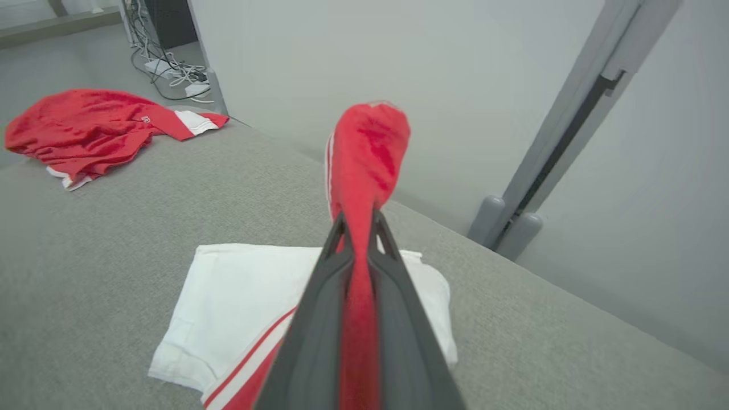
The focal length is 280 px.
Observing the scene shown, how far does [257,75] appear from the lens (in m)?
0.797

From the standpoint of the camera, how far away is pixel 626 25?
1.047ft

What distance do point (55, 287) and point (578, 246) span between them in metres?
0.716

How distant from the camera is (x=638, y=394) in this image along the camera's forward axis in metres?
0.205

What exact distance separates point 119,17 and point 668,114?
9.326ft

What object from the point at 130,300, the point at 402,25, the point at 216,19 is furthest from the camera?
the point at 216,19

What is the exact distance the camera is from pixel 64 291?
0.753ft

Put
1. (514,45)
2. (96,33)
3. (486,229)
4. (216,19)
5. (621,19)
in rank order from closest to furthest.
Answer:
(621,19) < (514,45) < (486,229) < (216,19) < (96,33)

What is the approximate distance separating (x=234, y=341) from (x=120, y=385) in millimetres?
79

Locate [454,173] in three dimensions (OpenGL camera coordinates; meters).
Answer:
(0.186, 0.058, -0.570)

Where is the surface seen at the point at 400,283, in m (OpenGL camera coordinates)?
(0.010, -0.021, -0.071)

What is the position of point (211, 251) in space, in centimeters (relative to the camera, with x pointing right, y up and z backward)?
(-14.4, -4.8, -26.1)

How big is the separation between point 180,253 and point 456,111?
1.531 feet

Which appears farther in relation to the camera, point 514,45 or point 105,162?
point 514,45

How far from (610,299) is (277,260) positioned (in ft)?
2.031

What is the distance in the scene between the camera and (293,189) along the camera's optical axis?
0.350 m

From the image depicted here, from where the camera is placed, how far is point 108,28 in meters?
1.792

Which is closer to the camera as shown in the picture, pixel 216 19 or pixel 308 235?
pixel 308 235

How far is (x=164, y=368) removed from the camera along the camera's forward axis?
193 mm

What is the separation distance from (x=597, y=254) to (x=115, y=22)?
288.2 centimetres

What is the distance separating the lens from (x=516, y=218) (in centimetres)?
53.7

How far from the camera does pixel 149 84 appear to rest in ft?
4.654

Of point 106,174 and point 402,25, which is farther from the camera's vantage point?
point 402,25
